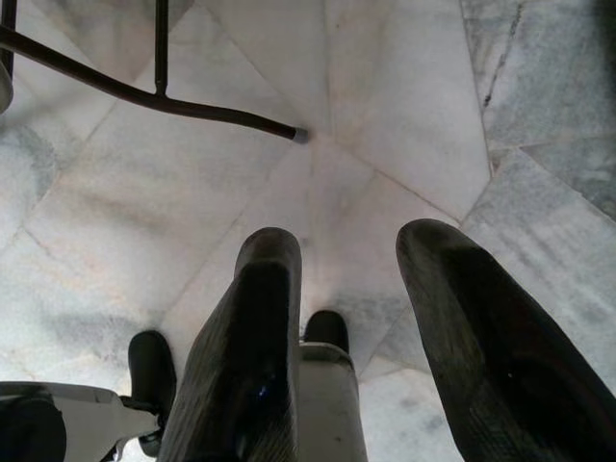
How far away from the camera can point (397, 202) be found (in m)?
0.65

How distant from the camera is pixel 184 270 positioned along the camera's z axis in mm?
662

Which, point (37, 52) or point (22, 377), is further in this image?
point (22, 377)

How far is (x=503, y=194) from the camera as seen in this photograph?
64.8 centimetres

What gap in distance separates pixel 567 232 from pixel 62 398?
72.4cm

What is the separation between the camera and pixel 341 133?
2.212 feet

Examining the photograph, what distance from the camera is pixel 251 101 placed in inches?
27.21

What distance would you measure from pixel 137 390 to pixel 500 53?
820 mm

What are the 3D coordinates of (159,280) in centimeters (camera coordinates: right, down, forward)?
(-25.7, 8.9, 66.4)

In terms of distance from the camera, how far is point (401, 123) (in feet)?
2.20

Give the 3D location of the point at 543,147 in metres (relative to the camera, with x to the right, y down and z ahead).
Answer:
(0.393, -0.136, 0.653)

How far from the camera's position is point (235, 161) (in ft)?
2.23

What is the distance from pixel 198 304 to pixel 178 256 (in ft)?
0.29

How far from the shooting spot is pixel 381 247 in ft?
2.12

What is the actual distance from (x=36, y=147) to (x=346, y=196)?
577 mm

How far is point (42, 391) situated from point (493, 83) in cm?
75.8

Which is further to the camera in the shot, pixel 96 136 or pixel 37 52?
pixel 96 136

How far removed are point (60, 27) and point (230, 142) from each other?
41.1 centimetres

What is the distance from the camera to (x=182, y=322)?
2.141ft

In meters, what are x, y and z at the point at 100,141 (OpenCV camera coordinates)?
(-0.379, -0.159, 0.702)
